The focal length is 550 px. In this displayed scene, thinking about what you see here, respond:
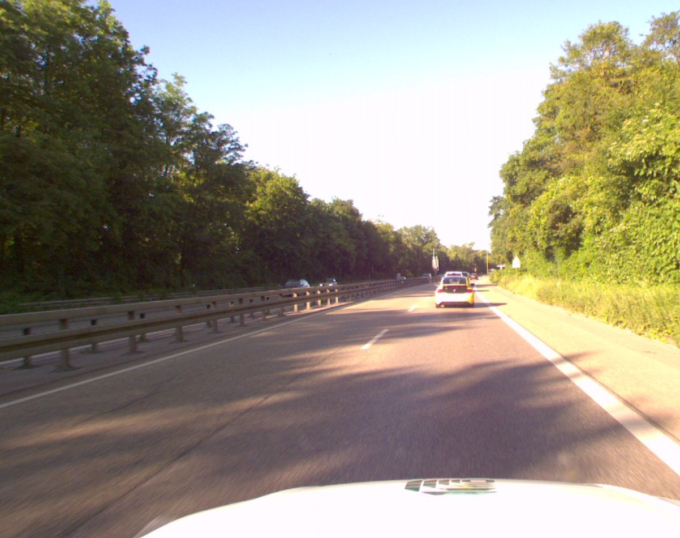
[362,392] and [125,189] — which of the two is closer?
[362,392]

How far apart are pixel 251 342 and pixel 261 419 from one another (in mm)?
7060

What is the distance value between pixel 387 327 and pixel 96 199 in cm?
2368

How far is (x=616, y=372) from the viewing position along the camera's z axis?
7706mm

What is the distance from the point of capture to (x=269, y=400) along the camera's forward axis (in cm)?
703

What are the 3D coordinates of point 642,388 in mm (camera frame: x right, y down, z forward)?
(3950, 1542, 6526)

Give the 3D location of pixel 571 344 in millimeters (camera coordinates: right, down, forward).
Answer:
(4984, 1585, 11013)

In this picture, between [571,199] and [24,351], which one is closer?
[24,351]

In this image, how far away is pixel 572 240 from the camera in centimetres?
3348

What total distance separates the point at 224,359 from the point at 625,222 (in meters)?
18.2

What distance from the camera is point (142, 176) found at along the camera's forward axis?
3995 centimetres

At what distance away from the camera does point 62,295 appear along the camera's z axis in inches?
1398

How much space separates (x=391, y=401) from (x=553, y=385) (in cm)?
227

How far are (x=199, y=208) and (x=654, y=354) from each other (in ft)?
152

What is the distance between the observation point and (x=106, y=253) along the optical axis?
134 feet

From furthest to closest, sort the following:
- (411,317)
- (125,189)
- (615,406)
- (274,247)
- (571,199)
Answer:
1. (274,247)
2. (125,189)
3. (571,199)
4. (411,317)
5. (615,406)

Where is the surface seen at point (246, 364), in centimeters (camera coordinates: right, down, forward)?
(-148, 161, 982)

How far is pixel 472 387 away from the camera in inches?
278

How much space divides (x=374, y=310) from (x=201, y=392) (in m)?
16.9

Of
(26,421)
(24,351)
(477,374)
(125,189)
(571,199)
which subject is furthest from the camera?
(125,189)

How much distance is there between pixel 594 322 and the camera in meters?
15.6

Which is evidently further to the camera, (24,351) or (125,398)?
(24,351)

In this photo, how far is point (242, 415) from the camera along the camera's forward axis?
20.8 ft
